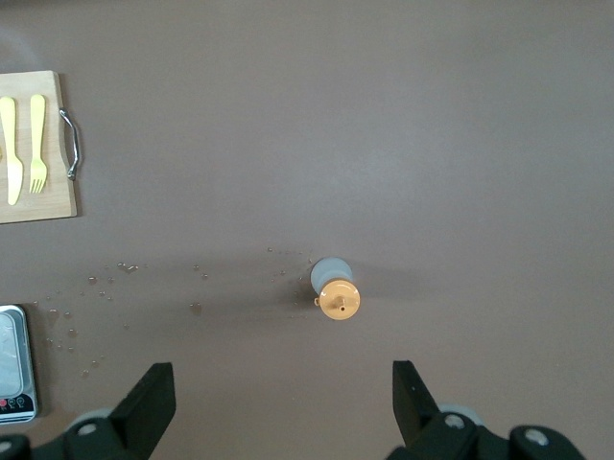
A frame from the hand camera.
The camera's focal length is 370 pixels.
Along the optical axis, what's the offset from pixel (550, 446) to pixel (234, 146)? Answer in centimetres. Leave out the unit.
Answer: 53.4
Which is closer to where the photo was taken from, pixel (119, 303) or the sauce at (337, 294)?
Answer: sauce at (337, 294)
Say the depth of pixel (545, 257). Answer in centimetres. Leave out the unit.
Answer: 64.1
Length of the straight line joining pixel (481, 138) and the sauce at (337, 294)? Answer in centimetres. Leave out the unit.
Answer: 38.2
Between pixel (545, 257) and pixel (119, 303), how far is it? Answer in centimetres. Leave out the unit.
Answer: 74.5
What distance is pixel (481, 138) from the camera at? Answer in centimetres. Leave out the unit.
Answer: 62.7
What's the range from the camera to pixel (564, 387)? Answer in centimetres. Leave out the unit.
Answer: 65.5
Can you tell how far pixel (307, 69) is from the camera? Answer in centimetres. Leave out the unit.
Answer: 61.9
